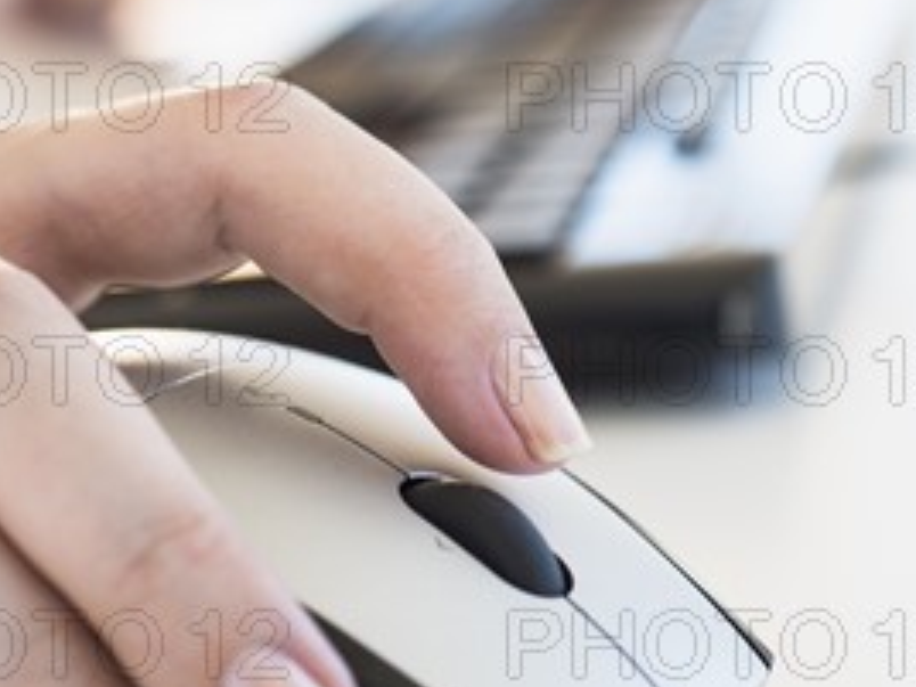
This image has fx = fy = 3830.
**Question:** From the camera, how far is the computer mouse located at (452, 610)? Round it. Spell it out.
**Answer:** Forty-seven centimetres

